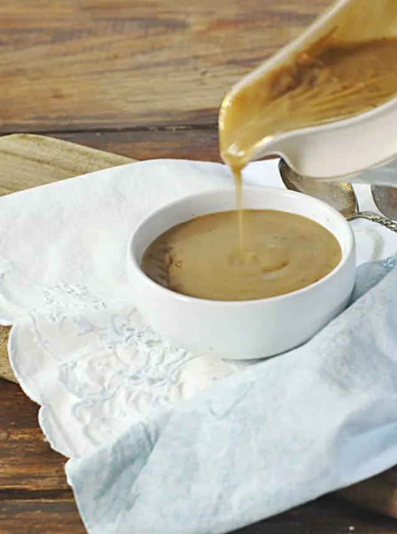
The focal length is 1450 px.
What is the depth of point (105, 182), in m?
0.883
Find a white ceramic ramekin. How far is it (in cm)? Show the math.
Position in the image: (242, 316)
Opposite edges: (132, 292), (353, 275)
Apparent span = sqrt((353 - 132)^2 + (292 - 275)^2) = 222 px
Real span: about 10.8 cm
Depth = focal length * real span / apparent span = 1450 * 10.8 / 222 = 70.5 cm
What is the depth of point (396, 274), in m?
0.732
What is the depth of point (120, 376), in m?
0.714
